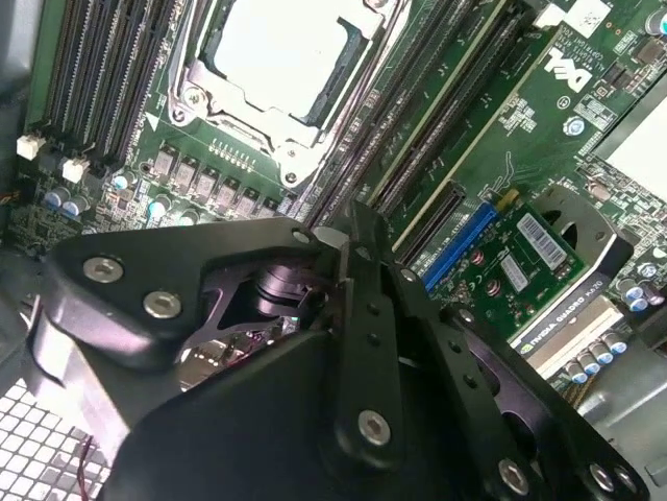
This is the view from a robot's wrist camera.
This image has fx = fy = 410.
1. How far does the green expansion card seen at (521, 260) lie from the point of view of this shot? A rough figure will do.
0.15 meters
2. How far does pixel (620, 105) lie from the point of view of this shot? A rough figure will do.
0.17 meters
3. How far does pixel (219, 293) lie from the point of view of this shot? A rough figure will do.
0.10 meters
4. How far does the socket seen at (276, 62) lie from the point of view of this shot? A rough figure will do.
0.16 meters
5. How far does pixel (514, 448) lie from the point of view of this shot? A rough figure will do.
0.07 meters
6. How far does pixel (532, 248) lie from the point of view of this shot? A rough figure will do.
0.15 meters
